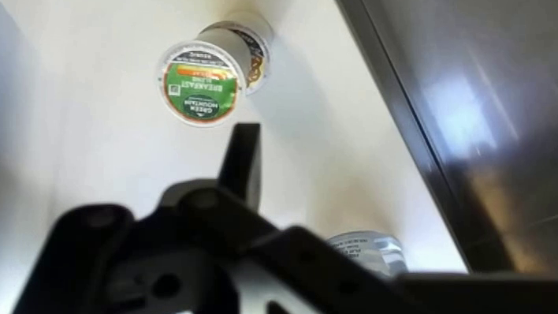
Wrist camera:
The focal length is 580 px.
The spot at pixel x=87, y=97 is 0.00 m above the countertop.
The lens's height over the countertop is 0.36 m.
